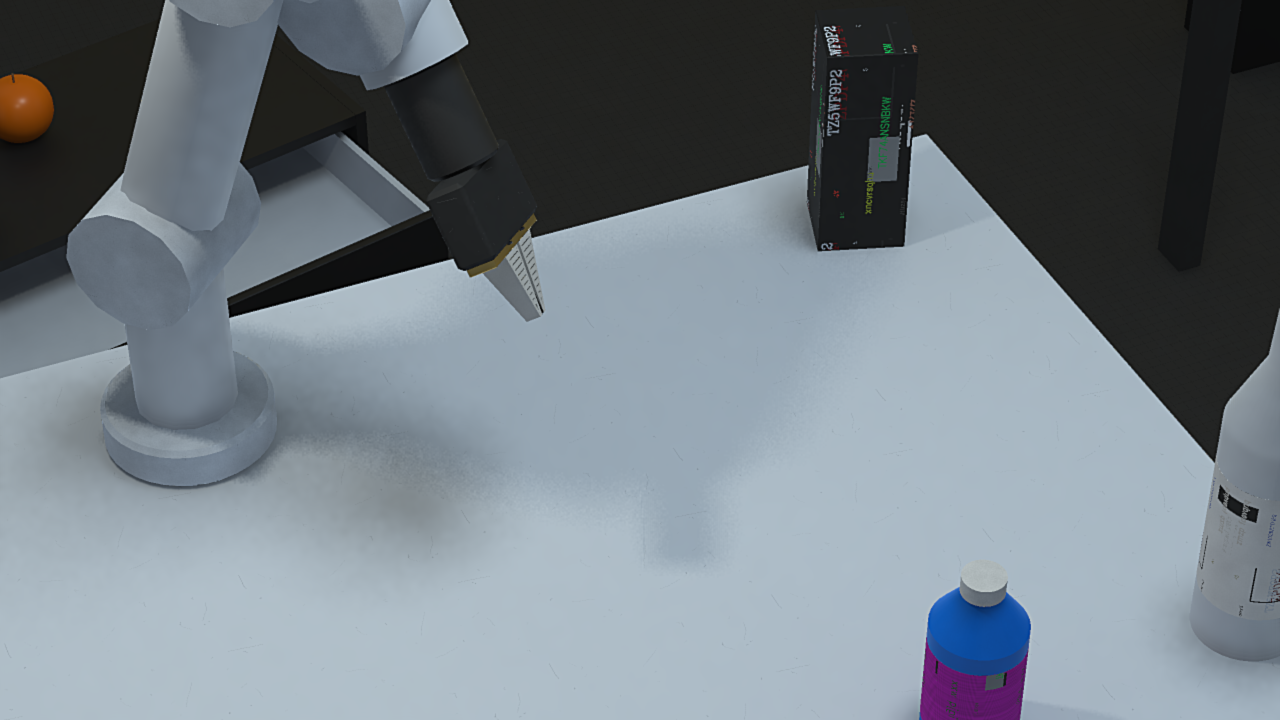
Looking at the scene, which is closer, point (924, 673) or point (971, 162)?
point (924, 673)

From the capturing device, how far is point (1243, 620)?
1.992m

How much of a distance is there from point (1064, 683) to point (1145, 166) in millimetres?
1965

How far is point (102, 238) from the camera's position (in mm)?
2026

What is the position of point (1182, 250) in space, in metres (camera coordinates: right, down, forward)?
(0.679, -0.137, 3.668)

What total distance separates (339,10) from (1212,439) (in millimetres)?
1811

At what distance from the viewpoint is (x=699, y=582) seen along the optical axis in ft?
6.807

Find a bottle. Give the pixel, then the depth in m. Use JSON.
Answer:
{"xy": [976, 650], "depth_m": 1.880}

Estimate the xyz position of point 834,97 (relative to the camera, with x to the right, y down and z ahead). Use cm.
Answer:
(15.1, -20.3, 227.0)

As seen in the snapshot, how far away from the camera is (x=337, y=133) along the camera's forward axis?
10.376 feet

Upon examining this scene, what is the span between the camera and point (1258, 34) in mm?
4000

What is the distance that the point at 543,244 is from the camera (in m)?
2.374

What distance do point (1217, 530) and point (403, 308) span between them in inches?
27.07

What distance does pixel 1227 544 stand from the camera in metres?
1.962

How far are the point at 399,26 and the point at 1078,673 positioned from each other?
0.637 m

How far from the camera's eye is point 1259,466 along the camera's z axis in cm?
190.6

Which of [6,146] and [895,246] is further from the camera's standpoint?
[6,146]

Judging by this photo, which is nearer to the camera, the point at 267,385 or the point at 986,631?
the point at 986,631
